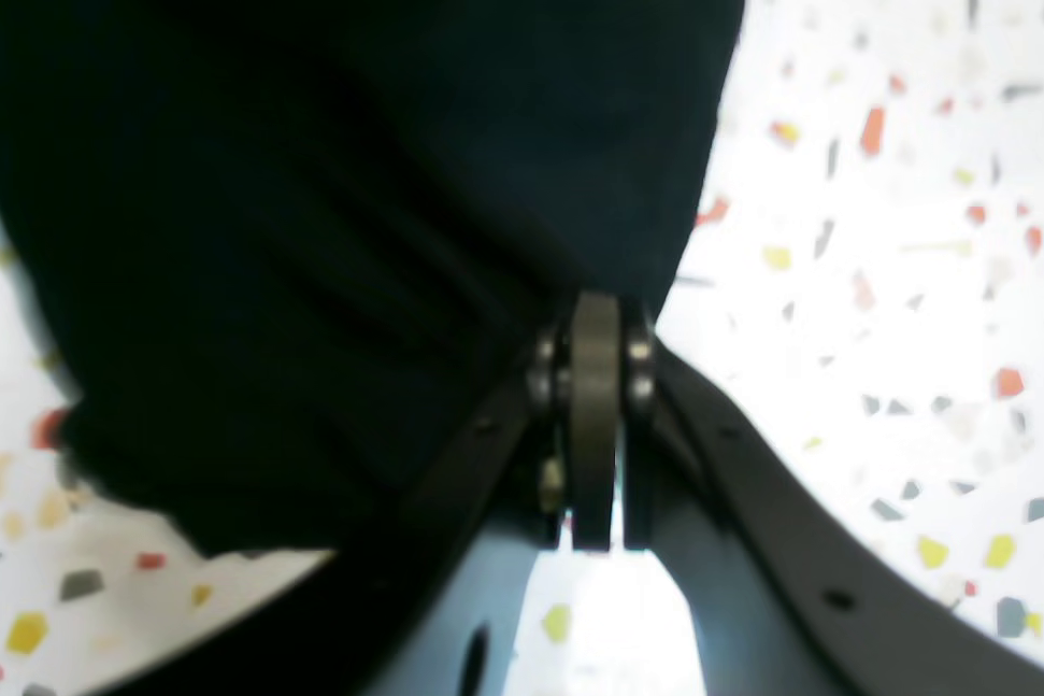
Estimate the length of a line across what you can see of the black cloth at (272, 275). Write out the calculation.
True size ≈ 19.3 cm
Endpoints: (31, 275), (673, 275)
Size in the image = 673 - 31 = 642 px
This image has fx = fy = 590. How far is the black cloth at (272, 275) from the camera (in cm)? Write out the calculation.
Distance = focal length · true size / size in the image = 590 · 19.3 / 642 = 17.7 cm
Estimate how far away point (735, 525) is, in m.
0.068
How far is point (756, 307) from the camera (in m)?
0.202
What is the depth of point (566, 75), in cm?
18.9
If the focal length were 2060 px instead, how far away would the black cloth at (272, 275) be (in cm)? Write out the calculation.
Distance = focal length · true size / size in the image = 2060 · 19.3 / 642 = 61.9 cm
